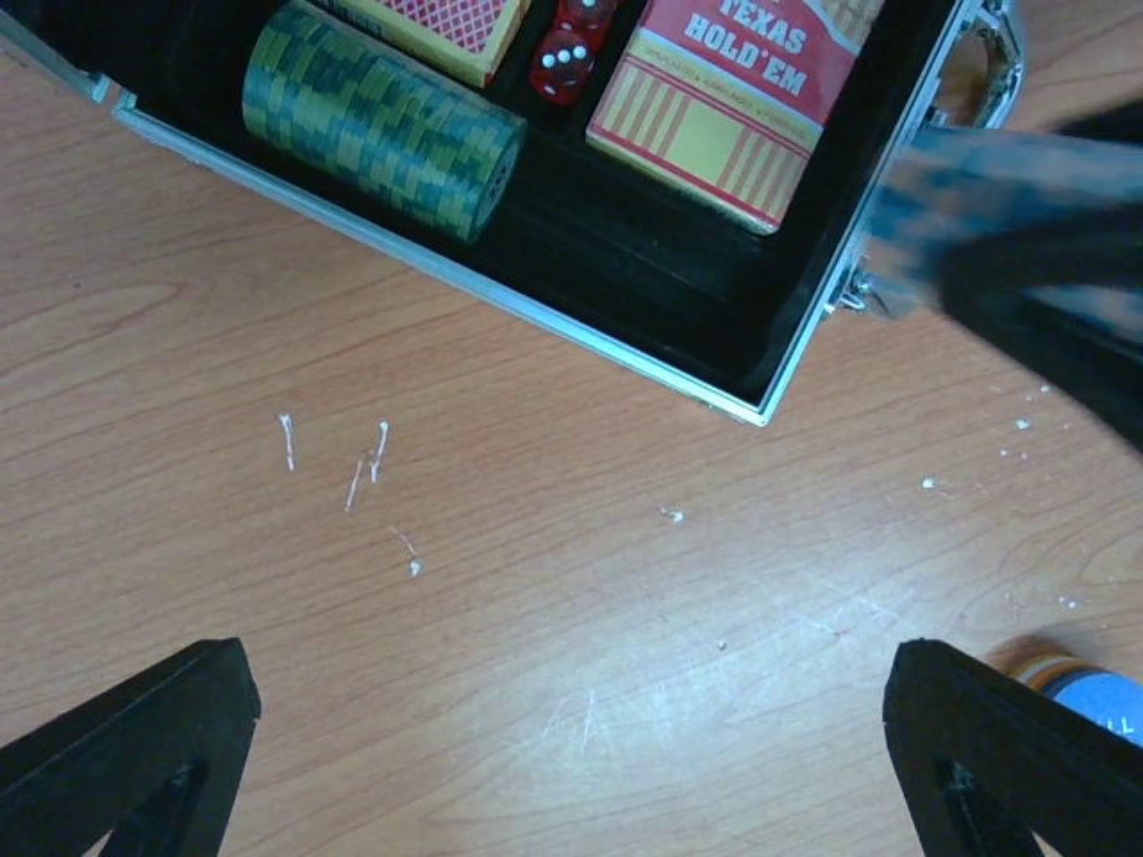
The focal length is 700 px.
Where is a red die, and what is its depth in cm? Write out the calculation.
Position in the image: (565, 58)
Opposite edges: (536, 54), (586, 78)
Size in the image = √((586 − 536)² + (78 − 54)²) = 55 px
True size ≈ 1.6 cm
Depth = focal length × true size / size in the image = 700 × 1.6 / 55 = 20.4 cm
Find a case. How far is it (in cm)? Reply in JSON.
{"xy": [593, 250], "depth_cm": 22.7}
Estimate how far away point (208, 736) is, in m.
0.085
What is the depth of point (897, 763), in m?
0.093
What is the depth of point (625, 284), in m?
0.229
